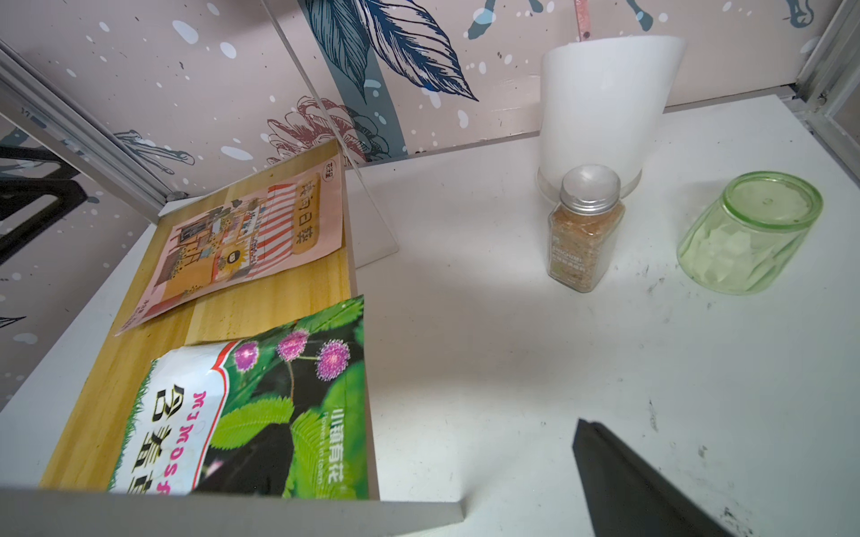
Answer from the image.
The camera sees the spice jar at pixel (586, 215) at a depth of 24 cm.
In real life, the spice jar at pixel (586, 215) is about 11 cm long.
